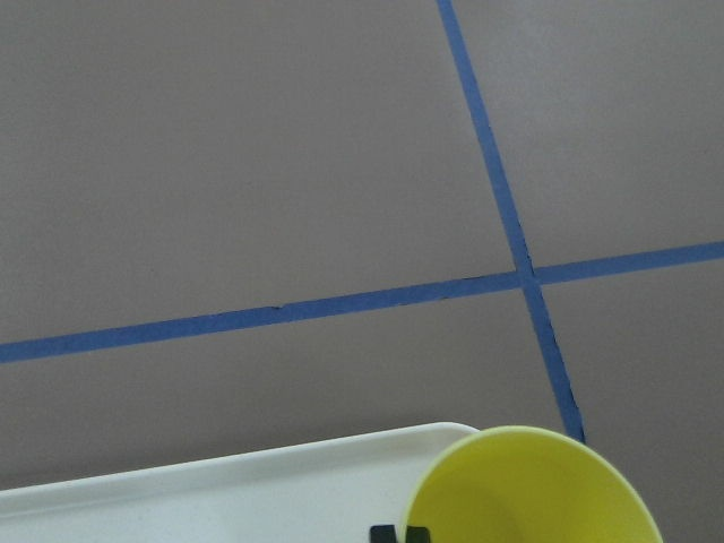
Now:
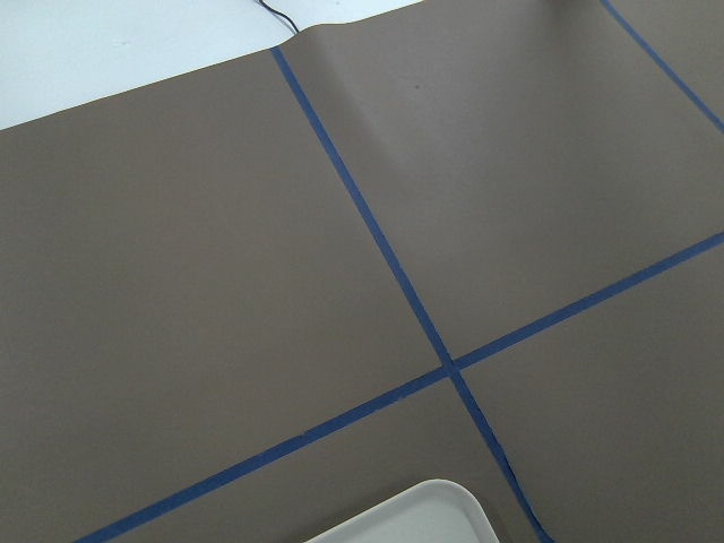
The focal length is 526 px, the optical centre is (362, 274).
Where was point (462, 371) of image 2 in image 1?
[543, 287]
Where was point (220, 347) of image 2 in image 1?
[205, 162]
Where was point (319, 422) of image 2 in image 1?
[312, 296]
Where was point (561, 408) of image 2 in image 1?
[686, 382]
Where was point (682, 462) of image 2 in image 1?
out of view
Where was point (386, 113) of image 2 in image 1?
out of view
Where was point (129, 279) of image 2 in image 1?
[116, 51]
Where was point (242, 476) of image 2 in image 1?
[179, 337]
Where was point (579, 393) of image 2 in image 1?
[720, 367]
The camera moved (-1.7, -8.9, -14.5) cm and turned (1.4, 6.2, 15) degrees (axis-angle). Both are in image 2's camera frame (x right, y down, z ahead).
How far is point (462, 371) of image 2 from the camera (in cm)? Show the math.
Same point in image 1: (543, 287)
Lens distortion: small
Without the rotation = (543, 287) rotated by (-1.4, -6.2, -15) degrees = (481, 261)
Disparity in y = 261 - 371 = -110 px
Pixels from centre = 261 - 274 = -13 px
Depth = (focal length * move down - pixels from centre * move ahead) / disparity = (526 * (-8.9) - (-13) * (-14.5)) / (-110) = (-4681.4 - 188.5) / (-110) = -4869.9 / (-110) = 44.3 cm
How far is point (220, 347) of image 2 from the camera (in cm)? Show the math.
Same point in image 1: (205, 162)
Lens distortion: small
Without the rotation = (205, 162) rotated by (-1.4, -6.2, -15) degrees = (119, 224)
Disparity in y = 224 - 347 = -123 px
Pixels from centre = 224 - 274 = -50 px
Depth = (focal length * move down - pixels from centre * move ahead) / disparity = (526 * (-8.9) - (-50) * (-14.5)) / (-123) = (-4681.4 - 725) / (-123) = -5406.4 / (-123) = 44.0 cm
